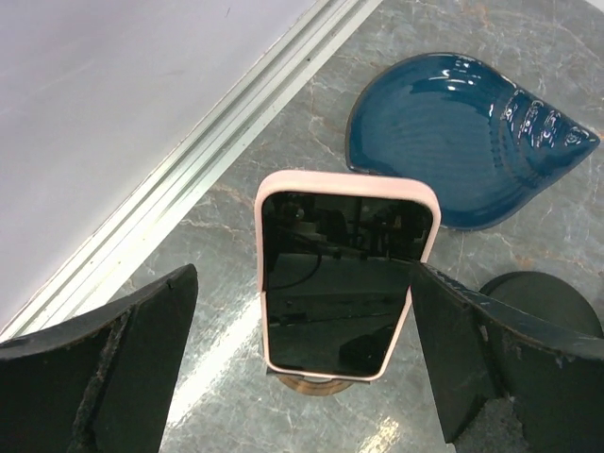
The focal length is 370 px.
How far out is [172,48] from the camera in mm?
297

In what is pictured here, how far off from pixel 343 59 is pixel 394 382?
303 mm

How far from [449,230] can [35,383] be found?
322 millimetres

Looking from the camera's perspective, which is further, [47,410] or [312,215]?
[312,215]

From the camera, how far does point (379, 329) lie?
0.200 meters

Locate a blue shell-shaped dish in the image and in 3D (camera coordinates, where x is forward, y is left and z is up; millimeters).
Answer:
[467,146], at (333, -145, 74)

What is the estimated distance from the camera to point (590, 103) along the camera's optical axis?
0.356 meters

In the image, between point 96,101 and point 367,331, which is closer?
point 367,331

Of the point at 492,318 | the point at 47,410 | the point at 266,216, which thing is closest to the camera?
the point at 47,410

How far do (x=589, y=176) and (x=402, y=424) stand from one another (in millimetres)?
282

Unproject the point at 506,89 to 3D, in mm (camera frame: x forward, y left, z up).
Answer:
(325, -177, 123)

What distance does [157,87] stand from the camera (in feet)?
1.027

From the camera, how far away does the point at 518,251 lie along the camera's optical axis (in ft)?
1.077

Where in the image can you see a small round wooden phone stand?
(316,383)

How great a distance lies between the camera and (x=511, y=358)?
7.6cm

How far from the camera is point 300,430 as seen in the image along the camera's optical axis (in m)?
0.300

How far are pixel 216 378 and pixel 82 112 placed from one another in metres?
0.232

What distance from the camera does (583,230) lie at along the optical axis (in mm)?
332

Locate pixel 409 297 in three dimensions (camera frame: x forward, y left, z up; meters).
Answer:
(0.179, -0.049, -0.034)
